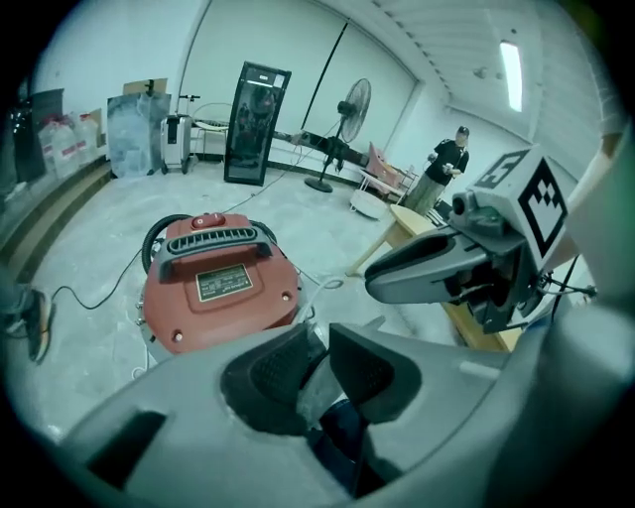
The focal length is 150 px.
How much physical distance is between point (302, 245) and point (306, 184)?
1.301 metres

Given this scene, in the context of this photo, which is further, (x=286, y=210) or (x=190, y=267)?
(x=286, y=210)

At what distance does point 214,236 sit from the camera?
0.153 meters

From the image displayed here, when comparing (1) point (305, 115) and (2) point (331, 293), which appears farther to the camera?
(1) point (305, 115)

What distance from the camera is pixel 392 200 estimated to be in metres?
3.016

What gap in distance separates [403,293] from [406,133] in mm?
3777

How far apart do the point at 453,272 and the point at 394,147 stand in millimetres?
3612

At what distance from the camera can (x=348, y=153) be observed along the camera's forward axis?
250.9 cm

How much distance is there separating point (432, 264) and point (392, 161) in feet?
11.952

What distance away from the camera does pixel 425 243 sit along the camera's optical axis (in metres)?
0.147

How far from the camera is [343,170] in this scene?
255.6cm

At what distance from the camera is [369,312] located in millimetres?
759

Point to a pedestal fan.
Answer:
(347, 110)

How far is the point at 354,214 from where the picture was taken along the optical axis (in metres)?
1.705

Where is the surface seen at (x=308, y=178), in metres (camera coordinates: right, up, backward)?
(-0.144, 1.076, -2.122)

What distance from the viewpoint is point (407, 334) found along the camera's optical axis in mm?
705

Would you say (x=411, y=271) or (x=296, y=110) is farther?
(x=296, y=110)

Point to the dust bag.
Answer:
(316,382)

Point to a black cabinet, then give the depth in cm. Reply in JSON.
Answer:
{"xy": [256, 124], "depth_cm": 101.3}

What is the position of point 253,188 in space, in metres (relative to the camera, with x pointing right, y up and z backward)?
(-0.636, 0.611, -1.358)
